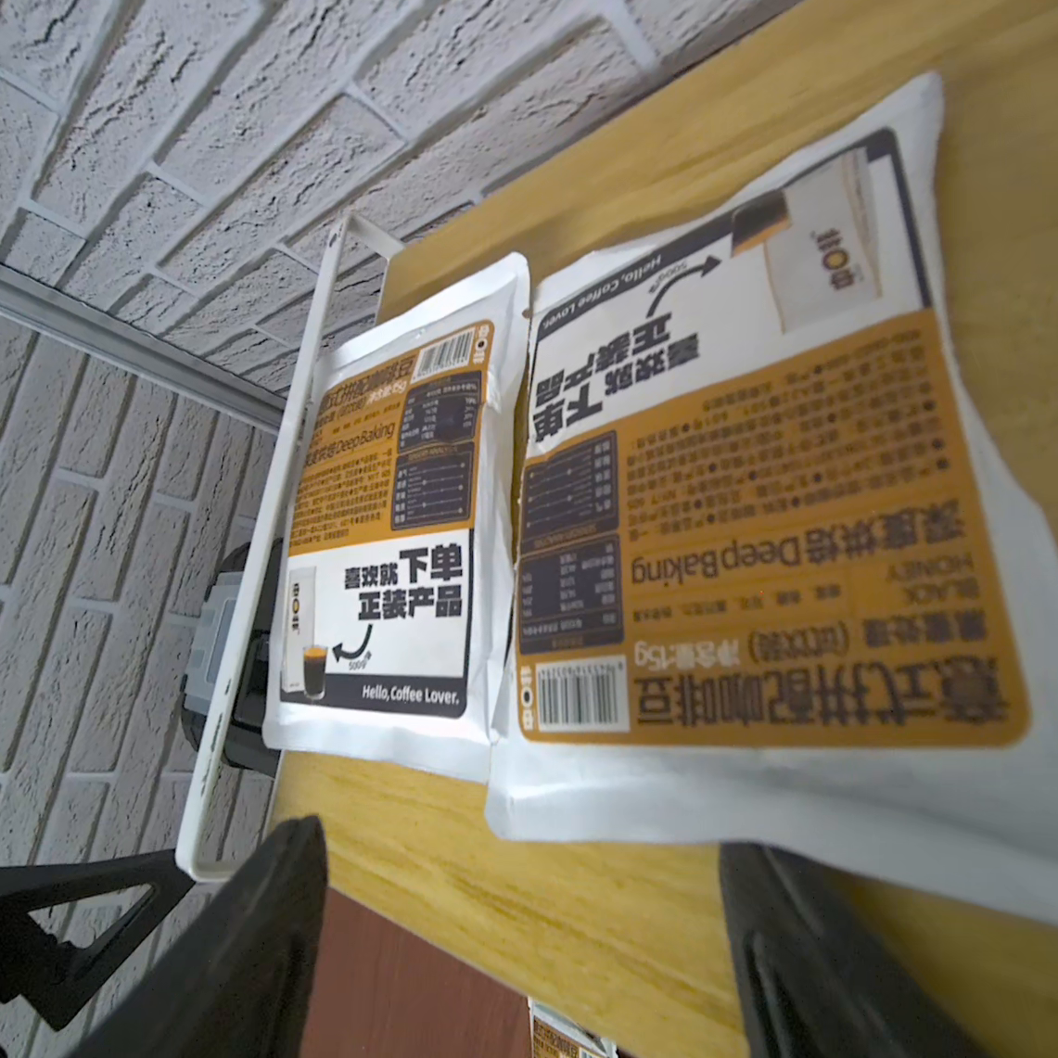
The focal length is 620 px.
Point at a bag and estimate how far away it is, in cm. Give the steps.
Pixel: (807, 656)
Edges: (516, 658), (1036, 506)
Apparent size = √((1036 − 516)² + (658 − 506)²) = 542 px
True size ≈ 8.9 cm
Depth = focal length × true size / apparent size = 620 × 8.9 / 542 = 10.2 cm
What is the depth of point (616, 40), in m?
0.283
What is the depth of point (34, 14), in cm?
32.4
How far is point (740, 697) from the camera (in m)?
0.098
